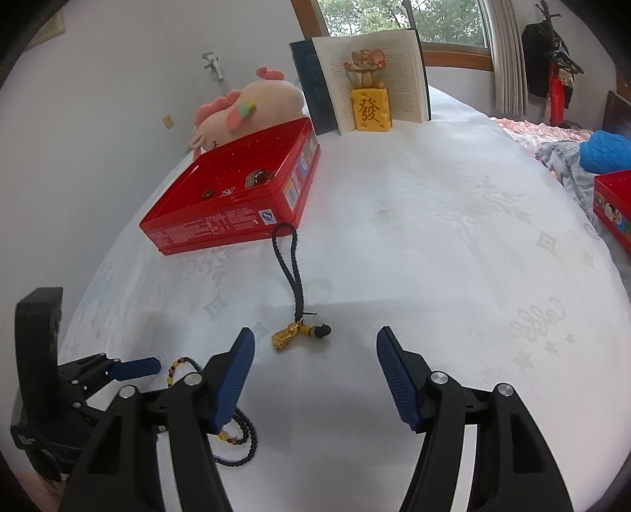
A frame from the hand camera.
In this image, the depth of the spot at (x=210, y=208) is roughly 252 millimeters.
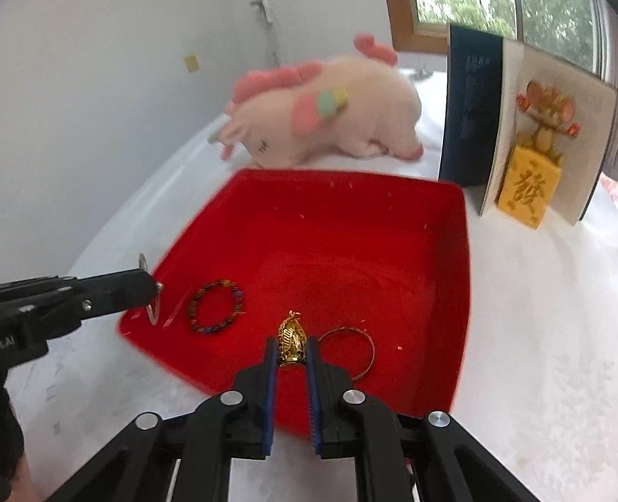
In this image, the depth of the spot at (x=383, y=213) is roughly 289 millimeters.
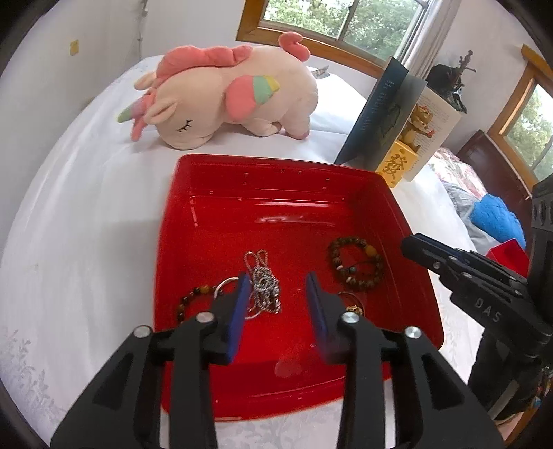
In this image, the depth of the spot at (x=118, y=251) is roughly 186 millimeters.
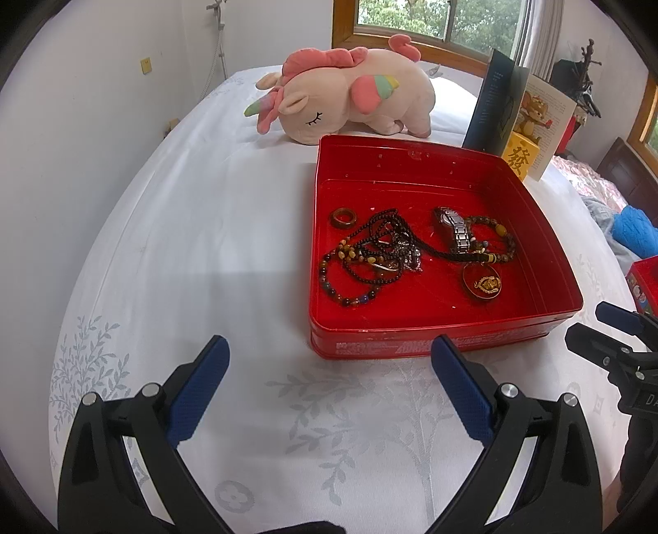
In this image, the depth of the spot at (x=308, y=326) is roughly 209 millimeters.
